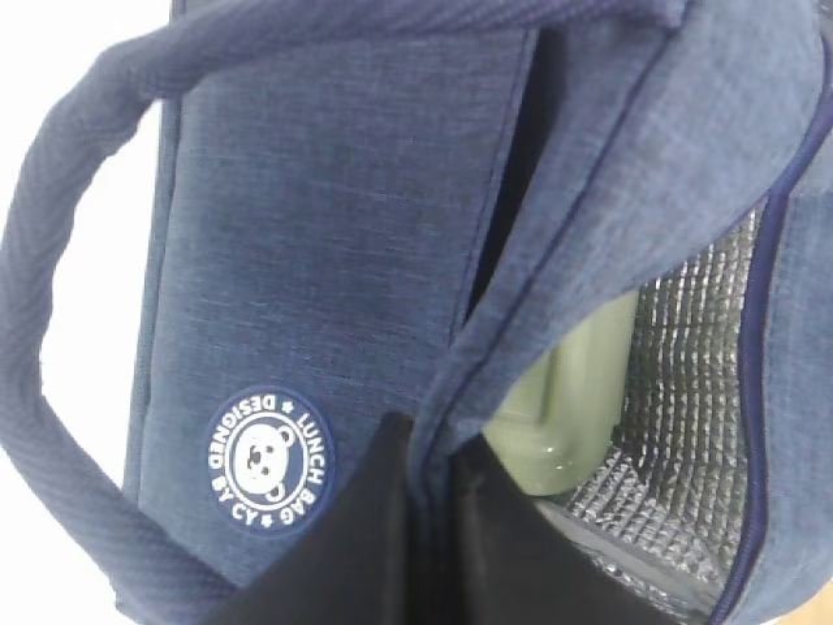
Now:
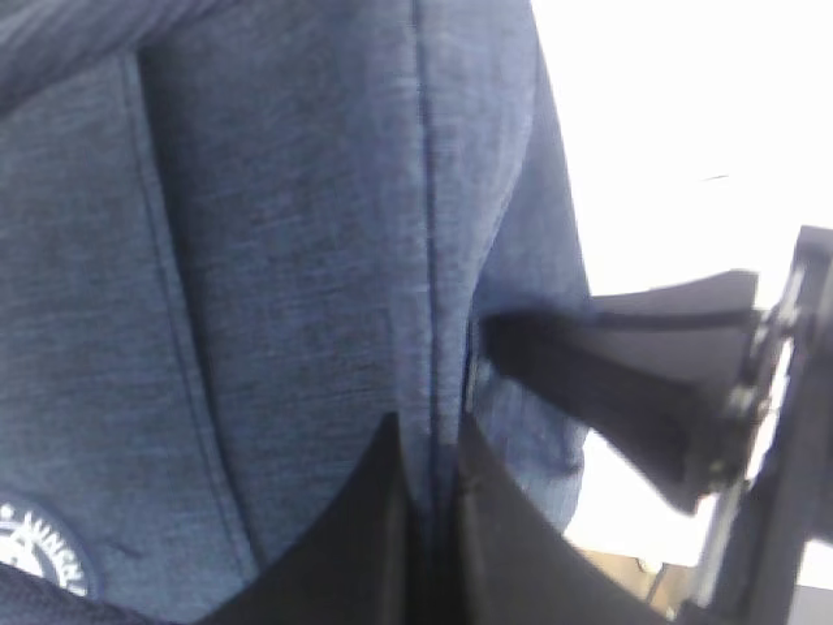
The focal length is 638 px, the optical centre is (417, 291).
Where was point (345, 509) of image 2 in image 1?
on the gripper
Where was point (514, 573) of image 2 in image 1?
on the gripper
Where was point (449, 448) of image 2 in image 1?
on the gripper
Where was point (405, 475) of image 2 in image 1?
on the gripper
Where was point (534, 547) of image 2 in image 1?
on the gripper
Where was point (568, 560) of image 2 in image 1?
on the gripper
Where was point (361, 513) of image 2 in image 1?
on the gripper
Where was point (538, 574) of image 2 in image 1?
on the gripper
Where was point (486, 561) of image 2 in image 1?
on the gripper
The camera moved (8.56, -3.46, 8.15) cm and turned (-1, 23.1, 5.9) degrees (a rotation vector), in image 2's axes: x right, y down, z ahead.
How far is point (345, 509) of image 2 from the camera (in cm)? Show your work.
Same point in image 1: it moves with the camera, so can't triangulate
Depth by eye ≈ 8.4 cm
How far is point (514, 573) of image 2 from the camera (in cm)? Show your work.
Same point in image 1: it moves with the camera, so can't triangulate
Depth by eye ≈ 7.0 cm
